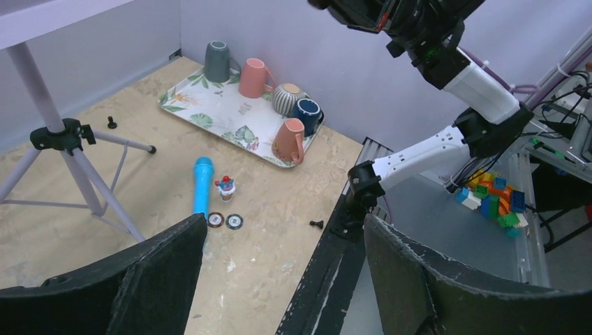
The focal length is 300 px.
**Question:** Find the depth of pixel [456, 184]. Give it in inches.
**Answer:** 36.1 inches.

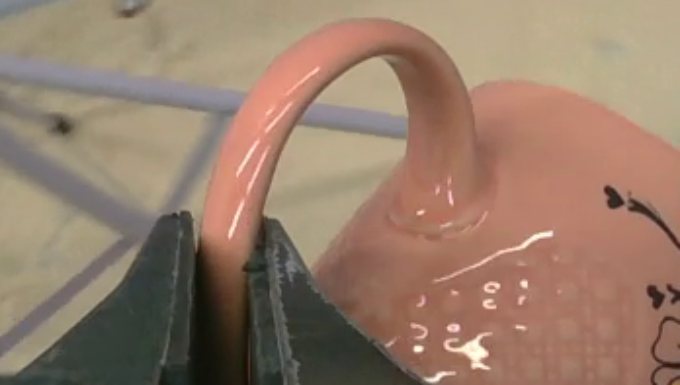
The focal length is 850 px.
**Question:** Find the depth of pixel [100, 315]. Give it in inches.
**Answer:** 3.7 inches.

